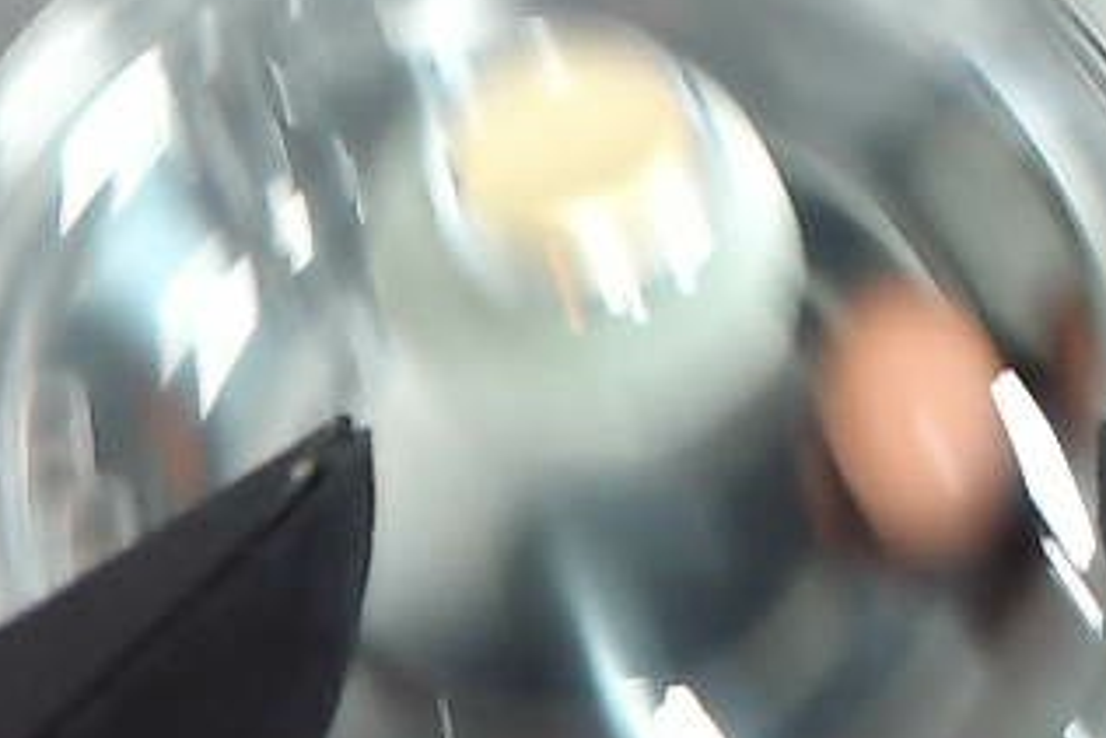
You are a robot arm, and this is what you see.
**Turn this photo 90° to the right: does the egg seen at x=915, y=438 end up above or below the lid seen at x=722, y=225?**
below

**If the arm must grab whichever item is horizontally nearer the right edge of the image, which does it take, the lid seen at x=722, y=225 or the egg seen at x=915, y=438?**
the egg

